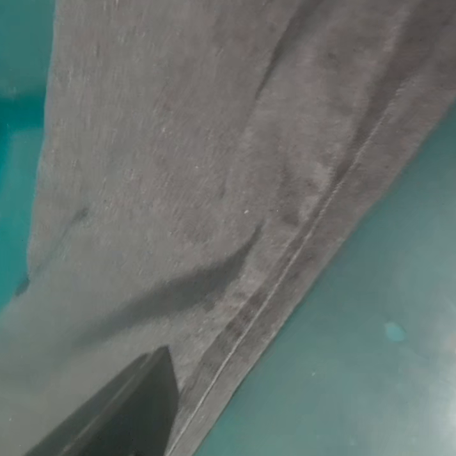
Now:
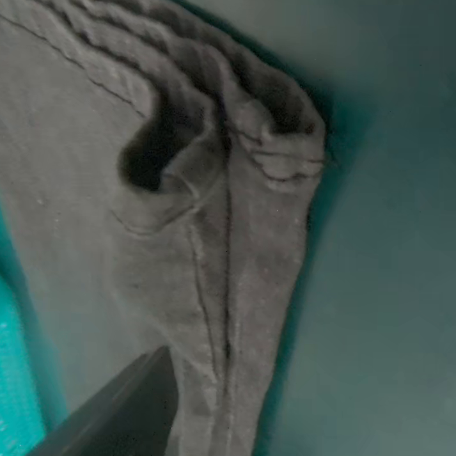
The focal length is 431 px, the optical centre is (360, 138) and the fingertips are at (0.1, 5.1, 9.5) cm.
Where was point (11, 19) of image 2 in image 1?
out of view
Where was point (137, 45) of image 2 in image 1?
out of view
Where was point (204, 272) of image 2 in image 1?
[384, 66]
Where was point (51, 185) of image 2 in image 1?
out of view
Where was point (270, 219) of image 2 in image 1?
out of view
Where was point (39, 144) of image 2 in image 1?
out of view
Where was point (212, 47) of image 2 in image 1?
out of view
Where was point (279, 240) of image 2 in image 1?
out of view
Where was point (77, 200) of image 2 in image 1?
[178, 1]
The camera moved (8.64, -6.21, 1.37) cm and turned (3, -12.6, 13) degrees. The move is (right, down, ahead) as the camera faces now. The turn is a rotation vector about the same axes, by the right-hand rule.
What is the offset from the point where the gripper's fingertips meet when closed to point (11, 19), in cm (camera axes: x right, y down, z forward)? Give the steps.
Match in image 1: out of view, so can't triangulate
Depth by eye ≈ 17.5 cm
Right of the camera ≈ -14.2 cm
Down from the camera ≈ -4.5 cm
Offset = (right, down, depth) - fingertips = (-14.2, -4.5, 17.5) - (0.1, 5.1, 9.5) = (-14.3, -9.6, 8.0) cm
Is that point where the fingertips would close? no
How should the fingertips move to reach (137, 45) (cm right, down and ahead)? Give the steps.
Match in image 1: out of view, so can't triangulate
Depth by eye ≈ 13.8 cm
Right of the camera ≈ -7.2 cm
Down from the camera ≈ -2.8 cm
Offset = (right, down, depth) - fingertips = (-7.2, -2.8, 13.8) - (0.1, 5.1, 9.5) = (-7.3, -7.9, 4.3) cm
Is that point where the fingertips would close? no
